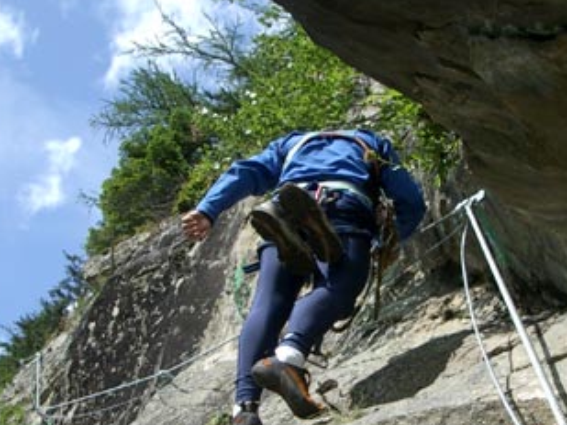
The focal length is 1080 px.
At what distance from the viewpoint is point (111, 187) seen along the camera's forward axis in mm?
17815

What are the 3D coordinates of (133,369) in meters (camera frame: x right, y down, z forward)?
(-1.52, 1.59, 10.91)

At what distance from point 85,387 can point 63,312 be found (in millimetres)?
7814

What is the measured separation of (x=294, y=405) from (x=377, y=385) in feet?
2.16

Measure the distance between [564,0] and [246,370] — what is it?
334 cm

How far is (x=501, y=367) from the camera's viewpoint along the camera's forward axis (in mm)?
4434

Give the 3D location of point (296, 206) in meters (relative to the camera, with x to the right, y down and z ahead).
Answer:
(0.06, -0.03, 5.01)

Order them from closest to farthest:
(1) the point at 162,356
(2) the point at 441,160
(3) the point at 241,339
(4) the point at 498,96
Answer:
1. (4) the point at 498,96
2. (3) the point at 241,339
3. (2) the point at 441,160
4. (1) the point at 162,356

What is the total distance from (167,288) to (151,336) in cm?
63

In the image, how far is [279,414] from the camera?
5.80 meters

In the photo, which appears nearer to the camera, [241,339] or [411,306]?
[241,339]

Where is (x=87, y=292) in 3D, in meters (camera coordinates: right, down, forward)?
(-2.80, 1.14, 15.41)

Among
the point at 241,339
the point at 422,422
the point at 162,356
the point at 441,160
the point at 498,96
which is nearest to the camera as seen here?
the point at 498,96

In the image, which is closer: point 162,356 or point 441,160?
point 441,160

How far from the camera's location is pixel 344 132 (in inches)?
223

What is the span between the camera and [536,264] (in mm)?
5132

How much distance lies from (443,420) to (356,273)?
148cm

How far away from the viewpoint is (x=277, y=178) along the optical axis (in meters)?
5.86

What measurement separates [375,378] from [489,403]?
1.47 metres

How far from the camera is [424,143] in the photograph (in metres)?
6.24

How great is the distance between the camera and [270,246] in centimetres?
535

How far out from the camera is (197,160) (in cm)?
1730

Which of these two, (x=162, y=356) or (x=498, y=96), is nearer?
(x=498, y=96)
